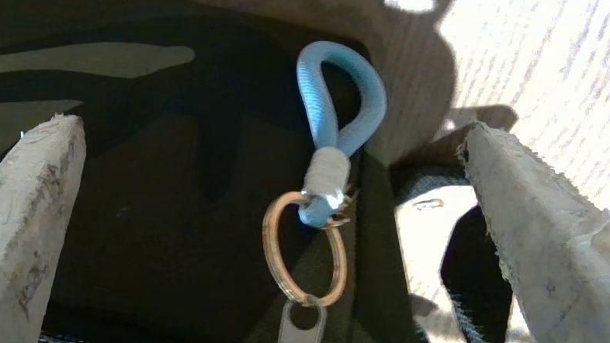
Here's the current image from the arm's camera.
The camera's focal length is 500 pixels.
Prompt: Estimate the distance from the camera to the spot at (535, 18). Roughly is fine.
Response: Estimated at 229mm.

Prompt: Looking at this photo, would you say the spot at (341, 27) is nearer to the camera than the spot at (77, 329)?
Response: No.

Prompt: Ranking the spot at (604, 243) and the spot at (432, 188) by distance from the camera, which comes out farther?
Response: I think the spot at (432, 188).

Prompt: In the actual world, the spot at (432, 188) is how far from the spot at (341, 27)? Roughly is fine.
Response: Roughly 100mm.

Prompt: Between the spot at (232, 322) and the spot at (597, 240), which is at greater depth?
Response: That's the spot at (232, 322).

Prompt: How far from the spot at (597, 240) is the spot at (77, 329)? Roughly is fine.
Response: My estimate is 106mm.

